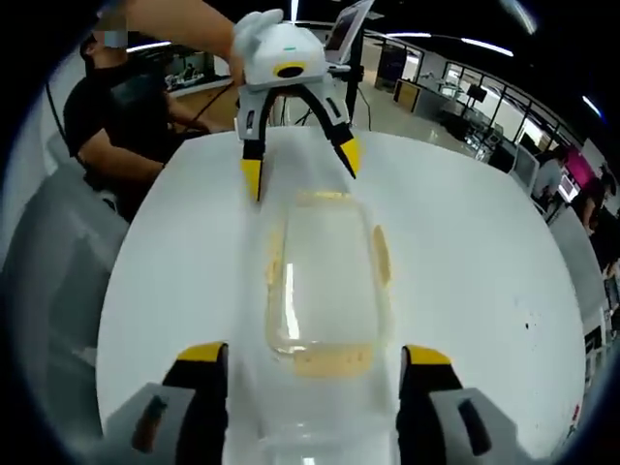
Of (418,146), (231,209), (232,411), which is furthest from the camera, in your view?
(418,146)

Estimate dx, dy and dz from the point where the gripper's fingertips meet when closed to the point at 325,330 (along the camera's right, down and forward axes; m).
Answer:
(0.001, 0.016, 0.037)

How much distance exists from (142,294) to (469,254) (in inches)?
16.52

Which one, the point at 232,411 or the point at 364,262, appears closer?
the point at 232,411

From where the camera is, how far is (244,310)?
16.9 cm

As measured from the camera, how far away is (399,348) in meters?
0.16

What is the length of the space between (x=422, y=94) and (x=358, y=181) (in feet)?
13.79

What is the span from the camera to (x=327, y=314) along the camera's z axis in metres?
0.17

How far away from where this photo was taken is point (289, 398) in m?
0.13

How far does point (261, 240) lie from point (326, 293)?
89 millimetres

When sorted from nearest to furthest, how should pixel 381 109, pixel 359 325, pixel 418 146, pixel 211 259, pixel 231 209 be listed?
1. pixel 359 325
2. pixel 211 259
3. pixel 231 209
4. pixel 418 146
5. pixel 381 109

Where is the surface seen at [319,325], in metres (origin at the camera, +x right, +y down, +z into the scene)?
(0.007, 0.067, 0.167)

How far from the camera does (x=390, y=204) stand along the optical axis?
0.27 metres

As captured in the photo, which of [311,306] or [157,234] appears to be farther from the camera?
[157,234]

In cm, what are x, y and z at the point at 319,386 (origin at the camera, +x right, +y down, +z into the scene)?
(0.6, 11.2, 13.7)

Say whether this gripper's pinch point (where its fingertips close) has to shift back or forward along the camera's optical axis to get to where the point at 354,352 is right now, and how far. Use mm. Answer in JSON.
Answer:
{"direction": "forward", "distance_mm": 26}

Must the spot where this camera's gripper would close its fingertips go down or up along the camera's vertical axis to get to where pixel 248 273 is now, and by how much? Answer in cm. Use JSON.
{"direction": "up", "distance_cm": 3.0}

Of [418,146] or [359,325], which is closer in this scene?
[359,325]

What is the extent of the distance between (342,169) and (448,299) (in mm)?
244

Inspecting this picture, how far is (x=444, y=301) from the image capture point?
7.32 inches

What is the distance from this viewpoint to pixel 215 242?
208mm

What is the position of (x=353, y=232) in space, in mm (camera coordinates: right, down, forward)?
(48, -17, 230)

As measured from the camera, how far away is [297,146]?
342 millimetres

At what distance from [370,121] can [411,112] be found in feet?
5.74

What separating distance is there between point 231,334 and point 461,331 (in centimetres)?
23.6

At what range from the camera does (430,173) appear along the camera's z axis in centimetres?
34.1

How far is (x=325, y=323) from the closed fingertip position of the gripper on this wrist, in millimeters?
42
